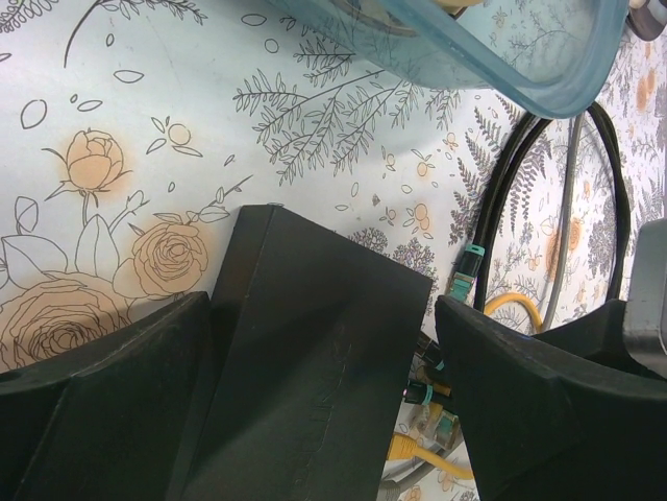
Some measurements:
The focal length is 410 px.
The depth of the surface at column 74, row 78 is five inches.
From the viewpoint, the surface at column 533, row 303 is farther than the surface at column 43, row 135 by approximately eight inches.
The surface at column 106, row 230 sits five inches from the camera.
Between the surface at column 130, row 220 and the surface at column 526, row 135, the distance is eleven inches.
